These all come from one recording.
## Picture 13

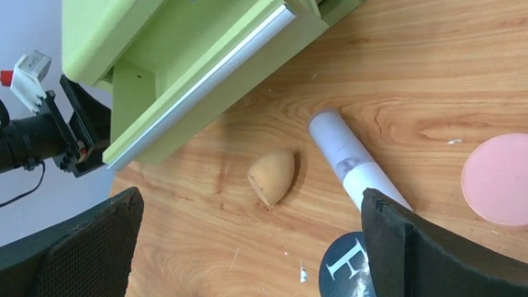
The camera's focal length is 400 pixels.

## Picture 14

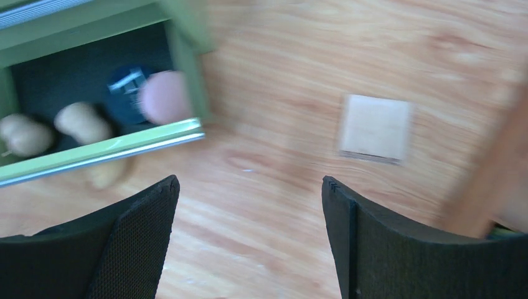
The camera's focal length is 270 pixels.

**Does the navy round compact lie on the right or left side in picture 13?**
right

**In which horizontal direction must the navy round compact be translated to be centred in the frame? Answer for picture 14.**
right

